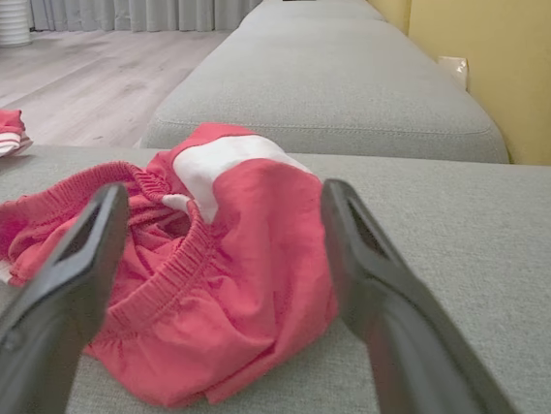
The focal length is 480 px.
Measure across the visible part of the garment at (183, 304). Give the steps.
Actual span ≈ 13.9 cm
Opposite edges: (126, 163), (223, 400)
Span in the image = √((223 − 126)² + (400 − 163)²) = 256 px
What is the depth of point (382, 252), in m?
0.08
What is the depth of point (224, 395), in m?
0.21
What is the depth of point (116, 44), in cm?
345.6
